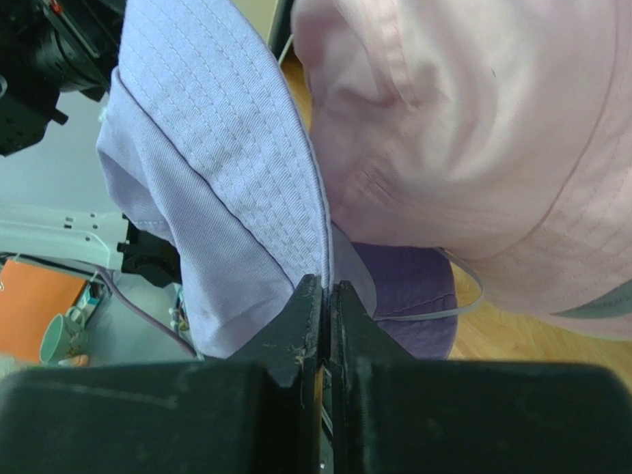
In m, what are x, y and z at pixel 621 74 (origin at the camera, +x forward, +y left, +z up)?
(0.157, -0.113, 0.060)

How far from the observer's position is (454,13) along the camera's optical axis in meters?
0.154

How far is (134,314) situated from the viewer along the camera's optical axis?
0.828 metres

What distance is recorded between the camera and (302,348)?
0.086 metres

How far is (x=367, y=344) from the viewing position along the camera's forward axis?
3.42 inches

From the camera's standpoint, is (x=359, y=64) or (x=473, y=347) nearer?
(x=359, y=64)

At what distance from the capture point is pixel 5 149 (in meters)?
0.381

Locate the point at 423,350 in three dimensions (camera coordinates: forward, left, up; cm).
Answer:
(20.8, -5.1, -5.4)

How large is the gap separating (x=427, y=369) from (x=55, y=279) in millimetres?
1153

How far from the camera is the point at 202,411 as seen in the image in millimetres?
32

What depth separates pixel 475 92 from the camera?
0.520ft

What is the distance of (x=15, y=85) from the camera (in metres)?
0.333

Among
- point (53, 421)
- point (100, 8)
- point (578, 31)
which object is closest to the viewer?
point (53, 421)

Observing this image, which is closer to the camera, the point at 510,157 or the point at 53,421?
the point at 53,421

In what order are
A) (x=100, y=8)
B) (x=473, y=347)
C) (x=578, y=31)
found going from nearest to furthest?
(x=578, y=31)
(x=100, y=8)
(x=473, y=347)

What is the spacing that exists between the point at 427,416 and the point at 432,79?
15.1 cm

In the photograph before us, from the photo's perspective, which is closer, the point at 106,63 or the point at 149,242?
the point at 106,63

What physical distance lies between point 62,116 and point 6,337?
899 millimetres

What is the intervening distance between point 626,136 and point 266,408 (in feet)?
0.609

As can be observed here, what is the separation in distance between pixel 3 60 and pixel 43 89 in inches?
1.17

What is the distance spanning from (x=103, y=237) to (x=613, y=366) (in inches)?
21.53

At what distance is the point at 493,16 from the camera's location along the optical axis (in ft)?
0.492

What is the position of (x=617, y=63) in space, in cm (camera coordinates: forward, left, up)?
(15.5, -11.1, 6.4)
